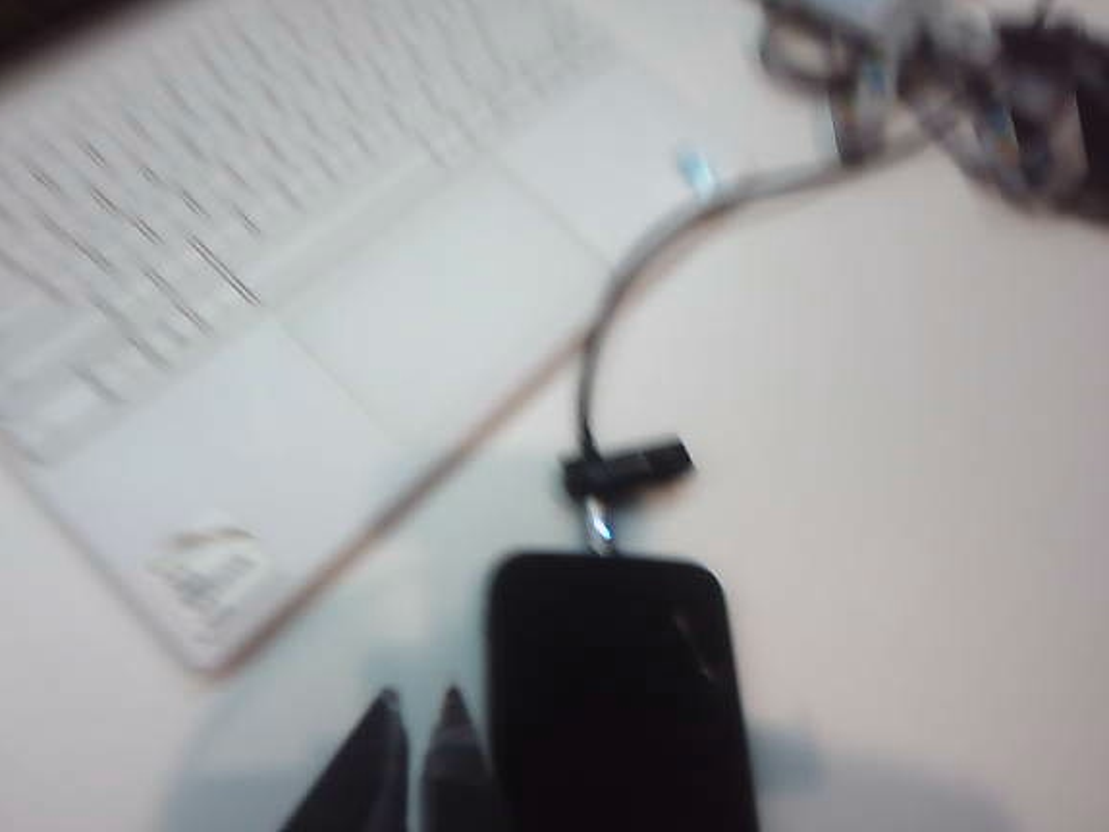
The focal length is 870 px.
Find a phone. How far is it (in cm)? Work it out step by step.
Pixel: (614, 697)
Endpoints: (488, 693), (737, 693)
Size in the image = 737 - 488 = 249 px
Physical size ≈ 8.0 cm
Depth = focal length × physical size / size in the image = 870 × 8.0 / 249 = 28.0 cm
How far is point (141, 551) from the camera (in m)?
0.27
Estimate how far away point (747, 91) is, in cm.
40.5
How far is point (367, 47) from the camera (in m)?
0.36
